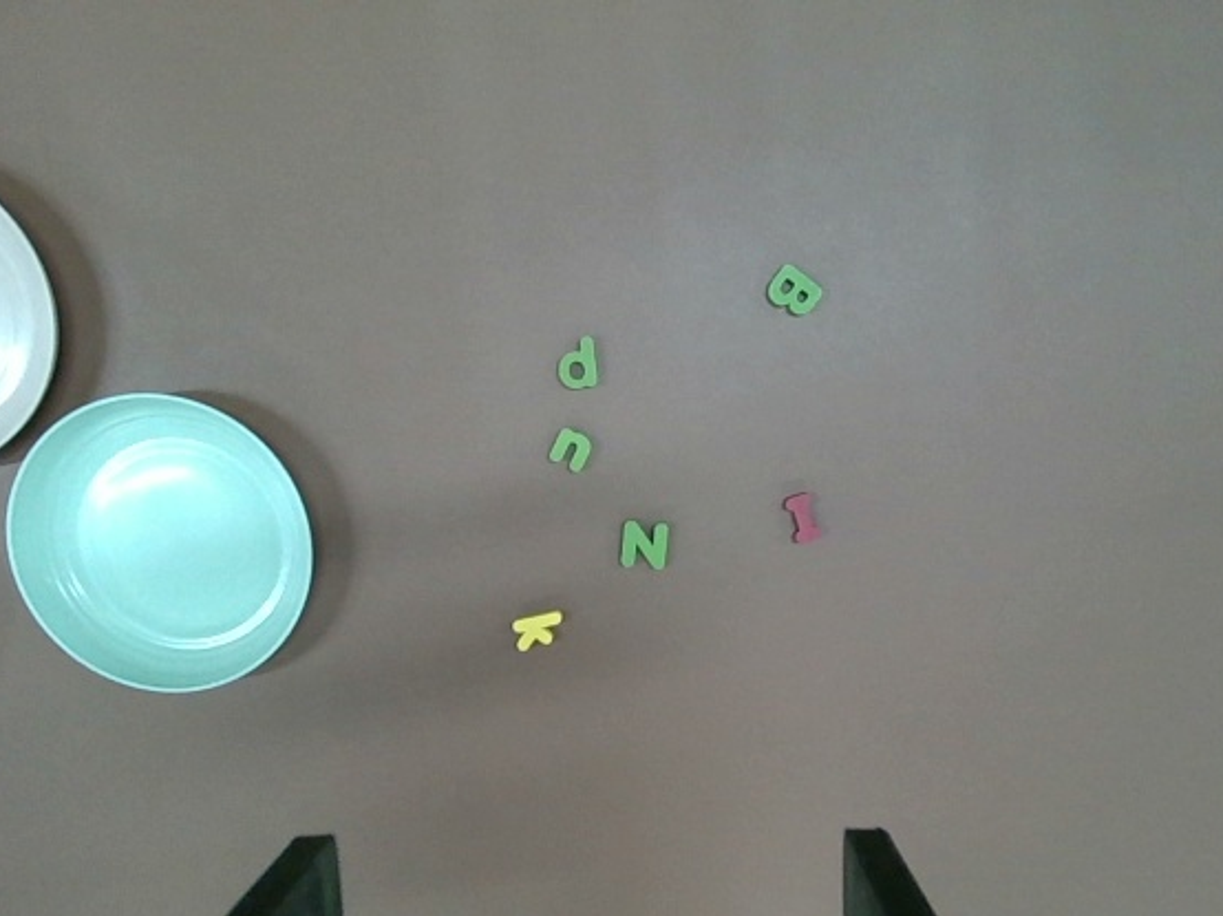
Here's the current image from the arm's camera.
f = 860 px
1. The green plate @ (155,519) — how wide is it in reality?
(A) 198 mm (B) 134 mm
(A) 198 mm
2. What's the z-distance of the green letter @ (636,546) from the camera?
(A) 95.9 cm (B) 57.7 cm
(B) 57.7 cm
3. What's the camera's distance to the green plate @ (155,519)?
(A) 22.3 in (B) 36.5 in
(A) 22.3 in
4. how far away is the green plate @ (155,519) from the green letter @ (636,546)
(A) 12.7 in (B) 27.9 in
(A) 12.7 in
